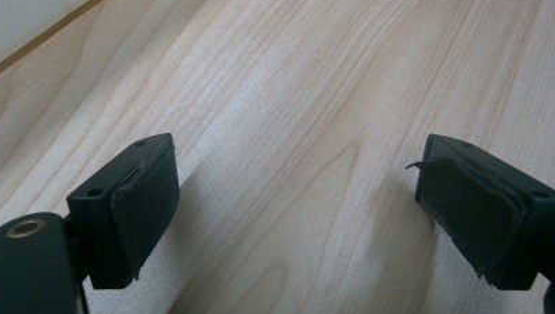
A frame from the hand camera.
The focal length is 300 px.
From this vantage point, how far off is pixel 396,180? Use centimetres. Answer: About 10 cm from the camera.
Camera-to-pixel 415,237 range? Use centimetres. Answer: 9 cm, roughly.
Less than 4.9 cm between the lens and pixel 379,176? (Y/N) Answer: N
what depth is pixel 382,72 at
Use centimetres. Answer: The depth is 12 cm.
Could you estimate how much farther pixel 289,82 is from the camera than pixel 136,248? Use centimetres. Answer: Pixel 289,82 is farther by 5 cm.
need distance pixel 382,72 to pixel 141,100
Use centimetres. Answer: I get 10 cm.
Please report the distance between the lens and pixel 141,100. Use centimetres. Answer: Estimated at 12 cm.
